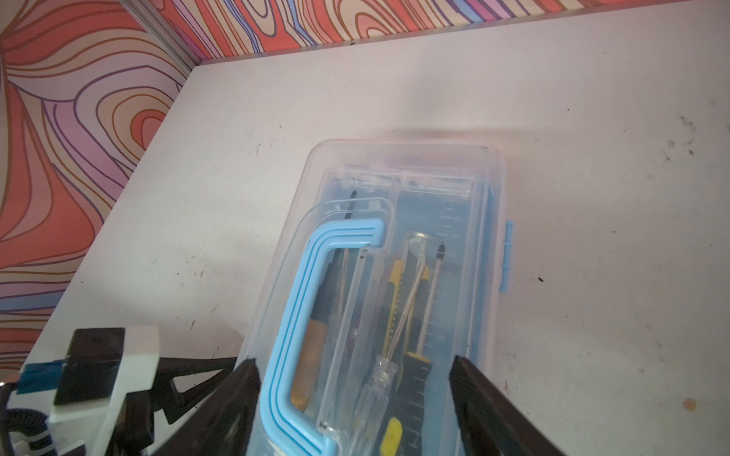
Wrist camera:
Tell me the distance from the camera to the point at (642, 288). [centimetres]
About 20.3 cm
Which of these two is further from the camera: the point at (116, 401), the point at (544, 399)?
The point at (544, 399)
Tell me the distance from the viewpoint to the point at (581, 198). [centimetres]
About 24.0 cm
checking depth order, the point at (622, 279) or the point at (628, 141) nearer the camera?
The point at (622, 279)
Not the pixel distance, the real one: how far is the point at (116, 401) from the point at (622, 279)? [centimetres]
About 37.9 cm
